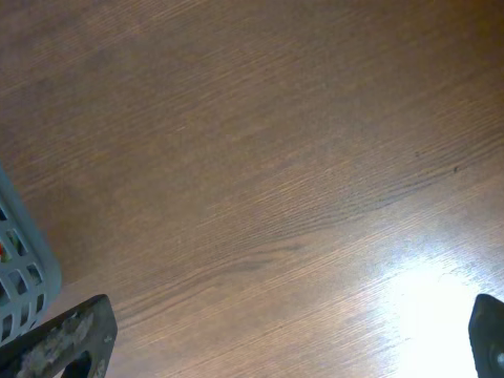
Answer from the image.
Q: How far ahead, along the approach direction, is the large dark grey plastic basket @ (11,290) from the gripper fingers in m? Format: JSON
A: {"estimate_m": 0.143}
Q: How should I move, left or right, to get my gripper in line with the large dark grey plastic basket @ (11,290)? Format: JSON
A: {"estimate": "left"}
